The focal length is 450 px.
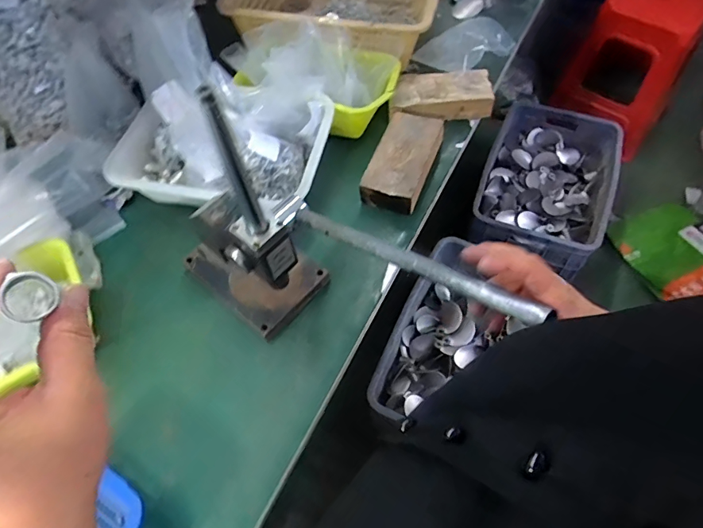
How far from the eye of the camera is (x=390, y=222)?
71.0 centimetres

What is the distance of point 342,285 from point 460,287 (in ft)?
0.920

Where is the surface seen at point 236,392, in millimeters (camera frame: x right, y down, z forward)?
(-150, 167, 587)

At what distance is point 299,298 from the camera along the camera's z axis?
0.626 meters

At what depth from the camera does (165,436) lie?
1.834ft

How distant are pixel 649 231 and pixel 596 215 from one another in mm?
250

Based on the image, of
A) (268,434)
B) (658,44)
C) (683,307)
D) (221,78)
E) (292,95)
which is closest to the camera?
(683,307)

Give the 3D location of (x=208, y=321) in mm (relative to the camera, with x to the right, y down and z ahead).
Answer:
(-198, 80, 622)

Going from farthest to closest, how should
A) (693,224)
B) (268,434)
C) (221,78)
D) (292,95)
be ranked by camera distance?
(693,224), (292,95), (221,78), (268,434)

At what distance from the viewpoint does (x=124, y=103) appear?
730 millimetres

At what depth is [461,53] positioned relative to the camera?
832mm

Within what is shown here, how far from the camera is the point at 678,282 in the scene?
4.095ft

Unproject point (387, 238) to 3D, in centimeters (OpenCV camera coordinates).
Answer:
(5.5, -3.9, 69.5)

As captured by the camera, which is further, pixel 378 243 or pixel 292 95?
pixel 292 95

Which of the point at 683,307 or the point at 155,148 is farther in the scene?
the point at 155,148

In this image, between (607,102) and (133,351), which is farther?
(607,102)

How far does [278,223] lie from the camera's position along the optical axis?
0.493 m

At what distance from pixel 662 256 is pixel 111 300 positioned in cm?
143.2

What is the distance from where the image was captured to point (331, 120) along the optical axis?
0.720m

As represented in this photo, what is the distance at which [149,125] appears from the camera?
0.732 meters

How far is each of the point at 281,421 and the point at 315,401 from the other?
50mm

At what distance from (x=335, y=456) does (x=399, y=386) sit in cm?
24.8

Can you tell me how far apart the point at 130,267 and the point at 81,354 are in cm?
53.5
